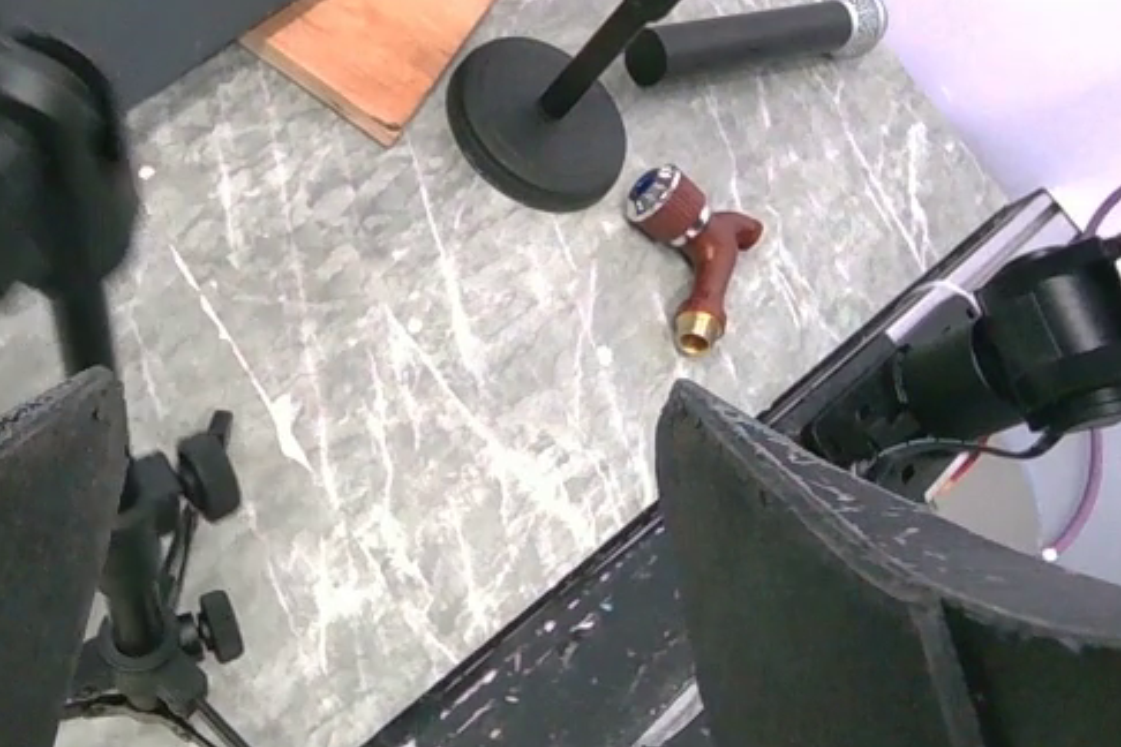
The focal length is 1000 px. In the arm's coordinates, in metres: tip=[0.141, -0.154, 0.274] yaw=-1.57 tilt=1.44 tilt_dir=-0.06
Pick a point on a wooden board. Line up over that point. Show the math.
Wooden board: at (370, 40)
Spot straight below the gripper: (100, 667)
Offset right in the picture ≈ 0.080 m
Offset up in the picture ≈ 0.318 m
Picture right, in the arm's axes = (cos(yaw), sin(yaw)) = (cos(-1.57), sin(-1.57)) = (0.001, -1.000)
Picture up, in the arm's axes = (-sin(yaw), cos(yaw)) = (1.000, 0.001)
Move = offset right · picture right + offset up · picture up = 0.080 · (0.001, -1.000) + 0.318 · (1.000, 0.001) = (0.318, -0.080) m
Goal = tip + move = (0.141, -0.154) + (0.318, -0.080) = (0.459, -0.234) m
Distance to move = √(0.318² + (-0.080)²) = 0.328 m
Already lined up (within 0.02 m)? 0.328 ≥ 0.02, so no
